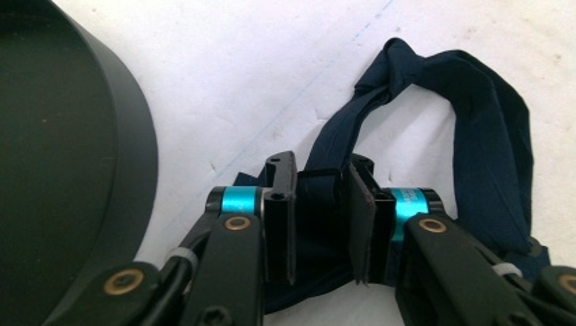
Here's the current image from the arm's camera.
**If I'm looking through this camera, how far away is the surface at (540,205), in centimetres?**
approximately 11.4 cm

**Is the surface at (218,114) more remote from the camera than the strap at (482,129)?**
yes

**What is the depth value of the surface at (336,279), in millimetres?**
approximately 90 mm

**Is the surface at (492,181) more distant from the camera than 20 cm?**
no

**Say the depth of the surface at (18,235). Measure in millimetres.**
approximately 120 mm

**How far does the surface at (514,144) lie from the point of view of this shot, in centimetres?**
approximately 9.4 cm

